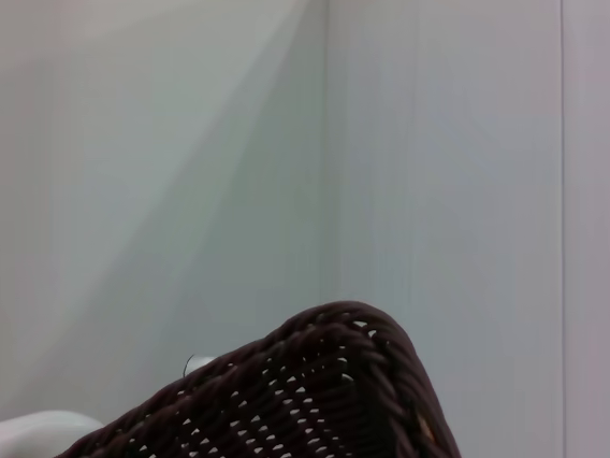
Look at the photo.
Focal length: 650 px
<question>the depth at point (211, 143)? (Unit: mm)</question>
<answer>844 millimetres</answer>
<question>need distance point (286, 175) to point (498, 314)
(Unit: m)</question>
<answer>0.350 metres</answer>
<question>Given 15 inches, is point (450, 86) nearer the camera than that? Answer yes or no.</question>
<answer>no</answer>
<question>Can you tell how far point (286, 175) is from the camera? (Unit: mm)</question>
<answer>896 millimetres</answer>
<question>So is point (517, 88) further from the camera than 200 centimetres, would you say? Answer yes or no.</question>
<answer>no</answer>
